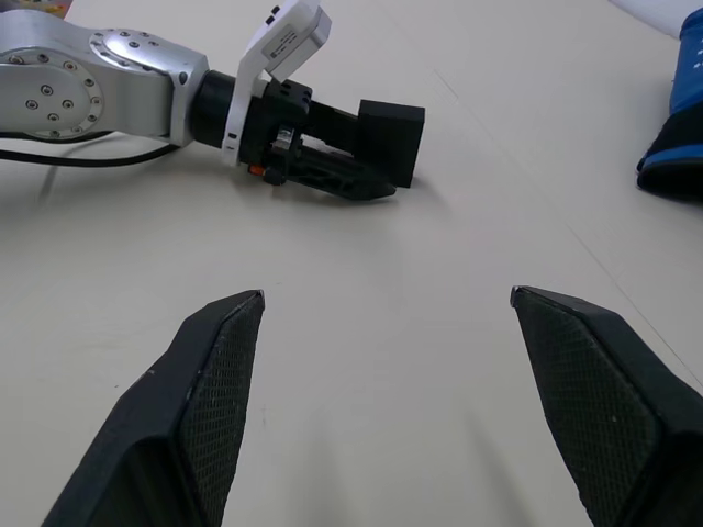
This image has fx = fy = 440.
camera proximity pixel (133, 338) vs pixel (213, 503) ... Pixel (213, 503)
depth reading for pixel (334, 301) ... 24.1 centimetres
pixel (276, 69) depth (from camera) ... 25.2 centimetres
